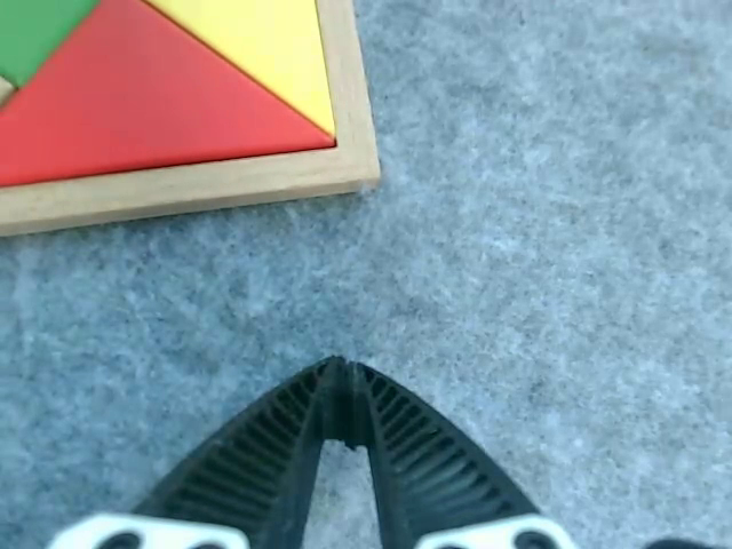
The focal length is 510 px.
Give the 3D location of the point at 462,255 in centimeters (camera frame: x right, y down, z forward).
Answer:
(2.3, -0.5, 13.9)

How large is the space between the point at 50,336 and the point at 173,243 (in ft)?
0.12

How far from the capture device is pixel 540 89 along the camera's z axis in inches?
5.81

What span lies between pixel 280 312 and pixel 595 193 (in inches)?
3.65

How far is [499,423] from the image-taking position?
134 millimetres

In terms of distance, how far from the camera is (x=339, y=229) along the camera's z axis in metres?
0.14

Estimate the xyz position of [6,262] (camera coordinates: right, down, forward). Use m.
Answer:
(-0.091, -0.003, 0.126)

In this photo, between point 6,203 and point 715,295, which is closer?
point 6,203

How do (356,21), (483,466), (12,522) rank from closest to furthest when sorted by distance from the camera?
1. (483,466)
2. (12,522)
3. (356,21)

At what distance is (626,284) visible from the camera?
0.14 meters

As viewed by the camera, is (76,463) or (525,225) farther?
(525,225)

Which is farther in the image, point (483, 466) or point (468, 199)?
point (468, 199)

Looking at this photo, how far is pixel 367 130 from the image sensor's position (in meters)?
0.13

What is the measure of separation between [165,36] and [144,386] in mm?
86

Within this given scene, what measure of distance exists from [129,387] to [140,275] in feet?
0.09

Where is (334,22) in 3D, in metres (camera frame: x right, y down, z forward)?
(-0.011, -0.066, 0.135)

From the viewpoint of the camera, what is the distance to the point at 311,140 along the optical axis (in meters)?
0.13

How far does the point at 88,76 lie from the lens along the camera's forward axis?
0.407 ft

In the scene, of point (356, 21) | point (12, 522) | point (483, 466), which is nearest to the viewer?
point (483, 466)

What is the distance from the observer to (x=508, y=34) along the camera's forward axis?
149 mm

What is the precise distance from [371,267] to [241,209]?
0.04 metres

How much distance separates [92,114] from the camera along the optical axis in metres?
0.12

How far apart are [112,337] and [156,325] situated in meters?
0.01
